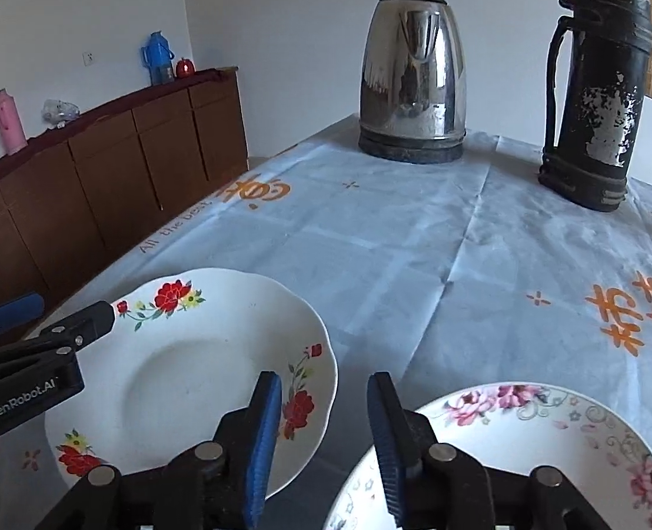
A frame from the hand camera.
### What's the distance between the spot at pixel column 523, row 190 and the spot at pixel column 382, row 411?
[A] 1.3 feet
[B] 0.8 feet
[A] 1.3 feet

### Which one's nearer, the spot at pixel column 382, row 411 or the spot at pixel column 226, row 80?
[A] the spot at pixel column 226, row 80
[B] the spot at pixel column 382, row 411
[B] the spot at pixel column 382, row 411

### What's the z-distance of the spot at pixel column 288, row 114 from the camera?
[A] 2.5 feet
[B] 6.9 feet
[C] 4.1 feet
[B] 6.9 feet

### Which is the closer of the two, the spot at pixel column 98, row 104 or the spot at pixel column 235, row 84?
[A] the spot at pixel column 98, row 104
[B] the spot at pixel column 235, row 84
[A] the spot at pixel column 98, row 104

### What distance separates the spot at pixel column 259, row 490 from the camera?
[A] 0.2 feet
[B] 0.4 feet
[A] 0.2 feet

### What's the distance from my viewpoint to the spot at pixel column 523, row 190?
[A] 0.7 feet
[B] 1.3 feet
[B] 1.3 feet

### Between the spot at pixel column 288, row 114 and the spot at pixel column 98, row 104, how far is it?
[A] 4.0 feet
[B] 2.7 feet
[A] 4.0 feet

### What's the length of the vector from the spot at pixel column 259, row 490 to the spot at pixel column 235, row 84?
[A] 8.1 feet
[B] 4.3 feet
[C] 15.0 feet
[D] 2.3 feet
[A] 8.1 feet

